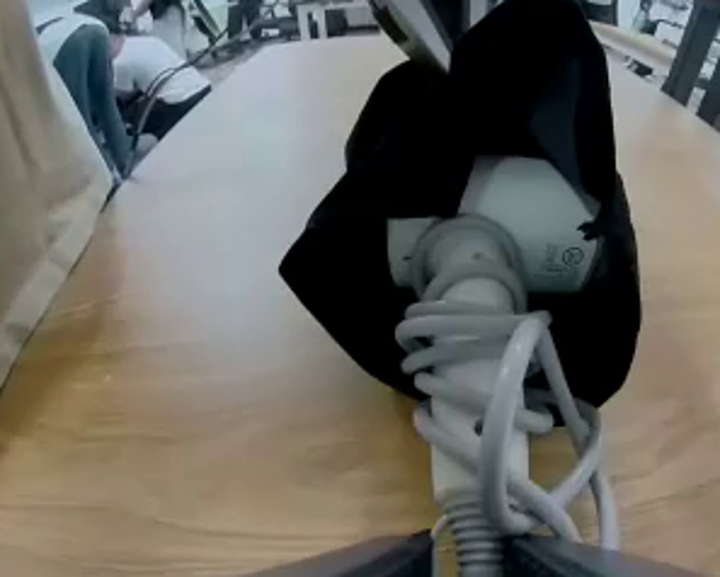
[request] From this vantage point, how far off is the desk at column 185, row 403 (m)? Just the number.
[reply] 0.180
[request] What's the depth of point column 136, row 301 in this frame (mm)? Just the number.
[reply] 240
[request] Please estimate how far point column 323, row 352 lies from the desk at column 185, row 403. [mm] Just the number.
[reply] 75
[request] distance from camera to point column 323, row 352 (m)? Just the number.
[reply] 0.188
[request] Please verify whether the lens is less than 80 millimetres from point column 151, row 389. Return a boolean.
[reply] False
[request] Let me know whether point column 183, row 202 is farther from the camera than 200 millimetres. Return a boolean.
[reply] True
